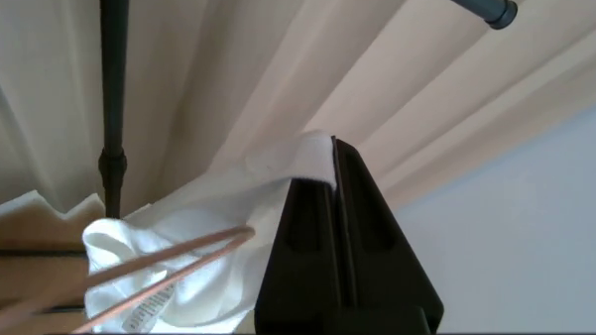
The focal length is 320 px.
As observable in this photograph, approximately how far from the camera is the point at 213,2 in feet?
1.55

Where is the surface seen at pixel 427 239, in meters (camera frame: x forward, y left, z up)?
(1.098, -0.451, -0.249)

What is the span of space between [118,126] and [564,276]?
0.99 metres

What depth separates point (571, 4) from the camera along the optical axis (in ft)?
1.60

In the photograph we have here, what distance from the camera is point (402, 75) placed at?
635mm

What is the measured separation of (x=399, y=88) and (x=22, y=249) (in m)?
1.15

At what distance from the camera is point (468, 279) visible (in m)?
0.96

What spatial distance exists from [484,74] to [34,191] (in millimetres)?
1256

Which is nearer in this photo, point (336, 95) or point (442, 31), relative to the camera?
point (442, 31)

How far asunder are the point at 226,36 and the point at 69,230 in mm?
903

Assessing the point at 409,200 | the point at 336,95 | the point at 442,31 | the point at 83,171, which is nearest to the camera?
the point at 442,31

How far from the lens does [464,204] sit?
0.99 m

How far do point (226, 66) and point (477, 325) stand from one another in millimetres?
983

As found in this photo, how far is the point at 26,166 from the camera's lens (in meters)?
0.85

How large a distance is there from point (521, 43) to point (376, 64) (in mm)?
260

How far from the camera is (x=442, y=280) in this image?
1031 millimetres

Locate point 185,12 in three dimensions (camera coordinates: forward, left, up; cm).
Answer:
(48.7, 17.1, 23.8)

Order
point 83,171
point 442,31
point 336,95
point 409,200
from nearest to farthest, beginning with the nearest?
point 442,31
point 336,95
point 83,171
point 409,200

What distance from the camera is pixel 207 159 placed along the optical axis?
921 mm

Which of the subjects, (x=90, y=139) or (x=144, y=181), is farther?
(x=144, y=181)

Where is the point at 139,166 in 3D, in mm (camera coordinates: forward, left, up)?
(944, 465, 5)

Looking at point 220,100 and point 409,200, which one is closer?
point 220,100

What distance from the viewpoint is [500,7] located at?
0.827ft
